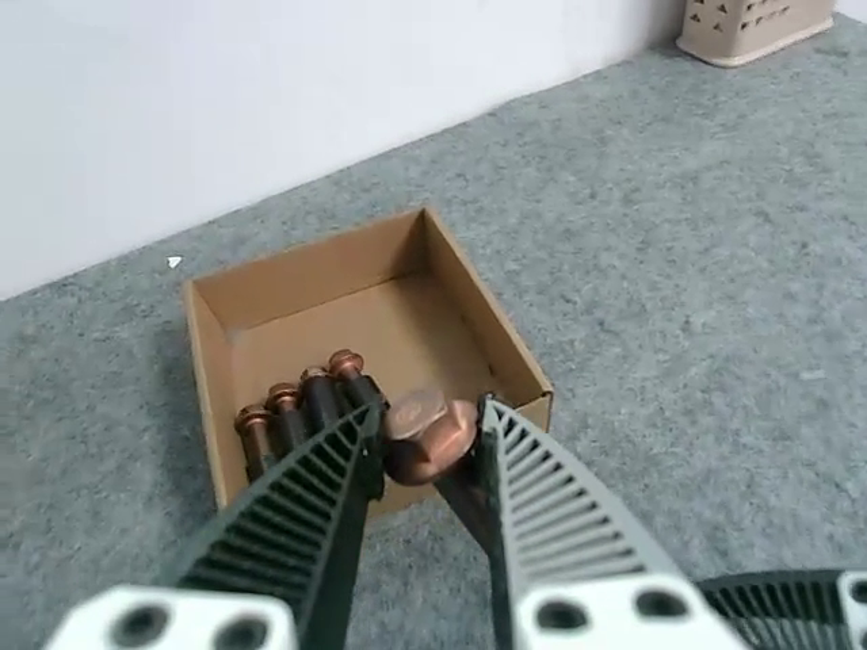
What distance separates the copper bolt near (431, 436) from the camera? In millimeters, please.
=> 123 millimeters
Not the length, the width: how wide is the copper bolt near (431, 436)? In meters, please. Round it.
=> 0.02 meters
